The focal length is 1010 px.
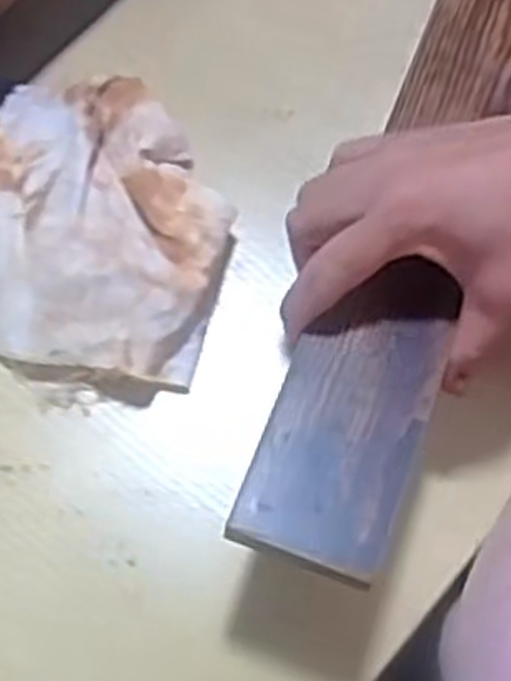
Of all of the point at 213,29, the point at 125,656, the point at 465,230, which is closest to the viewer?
the point at 465,230

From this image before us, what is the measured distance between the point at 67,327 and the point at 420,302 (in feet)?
0.554

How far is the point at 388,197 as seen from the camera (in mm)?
394

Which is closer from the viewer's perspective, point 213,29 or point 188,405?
point 188,405

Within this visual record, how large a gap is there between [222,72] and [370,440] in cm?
24.6

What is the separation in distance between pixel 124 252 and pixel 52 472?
111 millimetres

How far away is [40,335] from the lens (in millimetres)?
485

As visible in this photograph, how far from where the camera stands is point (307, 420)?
409 mm

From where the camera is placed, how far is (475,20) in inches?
19.88

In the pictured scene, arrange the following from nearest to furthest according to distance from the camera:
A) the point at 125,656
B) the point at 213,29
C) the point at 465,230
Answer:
the point at 465,230 < the point at 125,656 < the point at 213,29

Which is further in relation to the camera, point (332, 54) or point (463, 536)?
point (332, 54)

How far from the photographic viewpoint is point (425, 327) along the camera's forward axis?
42.8cm

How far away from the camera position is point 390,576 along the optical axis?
18.38 inches

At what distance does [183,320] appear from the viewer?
1.570 feet

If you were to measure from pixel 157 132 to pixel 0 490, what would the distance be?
0.190 metres

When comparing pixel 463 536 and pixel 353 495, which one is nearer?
pixel 353 495

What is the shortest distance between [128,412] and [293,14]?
24.8 centimetres

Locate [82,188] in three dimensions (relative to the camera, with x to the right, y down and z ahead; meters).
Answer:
(-0.083, -0.072, 0.488)

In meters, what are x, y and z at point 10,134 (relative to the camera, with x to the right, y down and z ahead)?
(-0.124, -0.104, 0.514)

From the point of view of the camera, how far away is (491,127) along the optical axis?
418 millimetres

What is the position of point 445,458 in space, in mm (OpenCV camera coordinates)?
(92, 57, 488)

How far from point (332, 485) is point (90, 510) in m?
0.134

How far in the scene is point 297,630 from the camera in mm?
458
